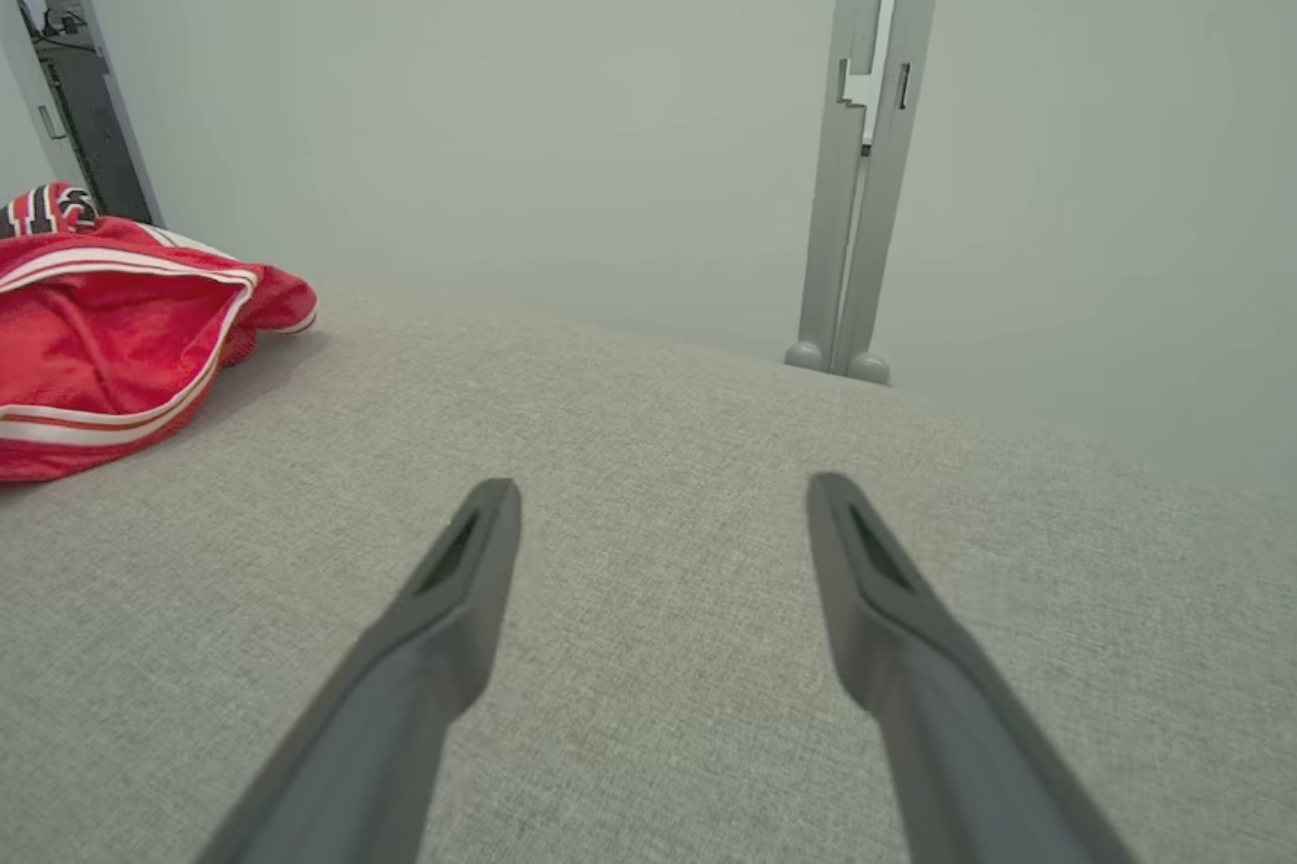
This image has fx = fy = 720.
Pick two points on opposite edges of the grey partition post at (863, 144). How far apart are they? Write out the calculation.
Real size ≈ 7.3 cm
Edge pixels: (821, 139), (907, 150)
Size in pixels = √((907 - 821)² + (150 - 139)²) = 87 px
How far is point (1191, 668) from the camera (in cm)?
22.4
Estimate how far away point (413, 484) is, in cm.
30.8
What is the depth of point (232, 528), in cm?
28.8
